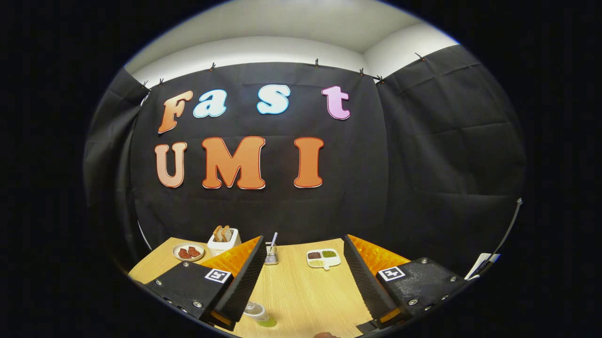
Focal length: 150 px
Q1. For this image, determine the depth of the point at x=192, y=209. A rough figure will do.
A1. 71 centimeters

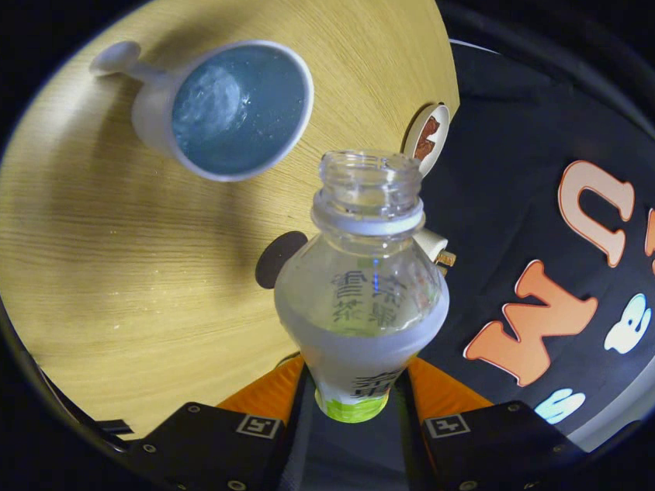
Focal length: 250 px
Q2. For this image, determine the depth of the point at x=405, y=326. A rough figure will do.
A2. 7 centimeters

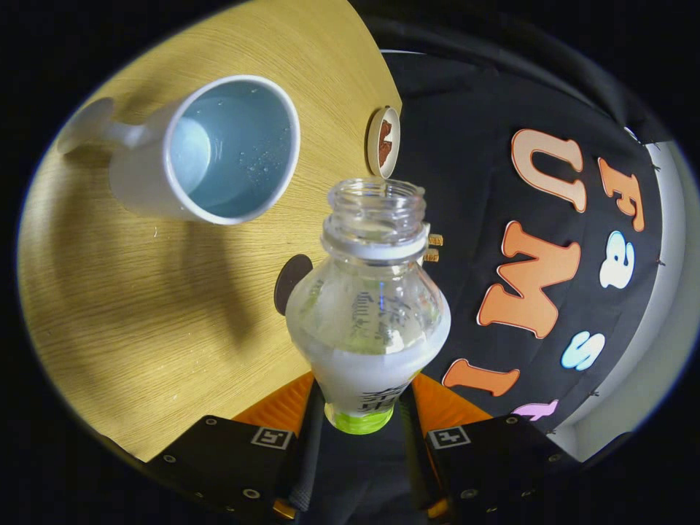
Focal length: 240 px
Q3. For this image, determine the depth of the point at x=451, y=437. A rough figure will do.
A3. 6 centimeters

